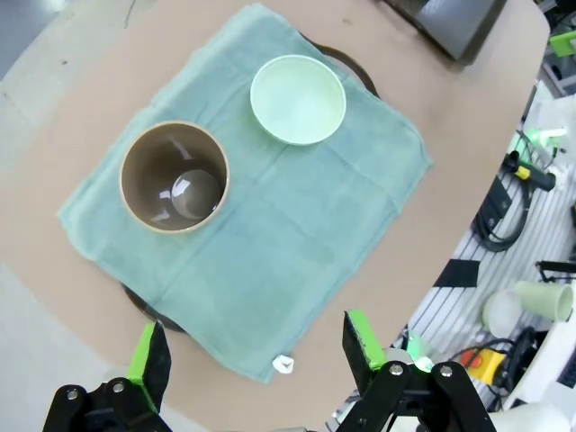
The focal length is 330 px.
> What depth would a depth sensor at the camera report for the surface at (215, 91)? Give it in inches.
Roughly 15.5 inches
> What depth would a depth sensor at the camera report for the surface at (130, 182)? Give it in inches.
Roughly 9.8 inches
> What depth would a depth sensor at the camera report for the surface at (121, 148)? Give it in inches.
Roughly 14.8 inches
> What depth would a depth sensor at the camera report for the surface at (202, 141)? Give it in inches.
Roughly 10.6 inches
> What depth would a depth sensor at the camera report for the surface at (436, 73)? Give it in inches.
Roughly 18.1 inches
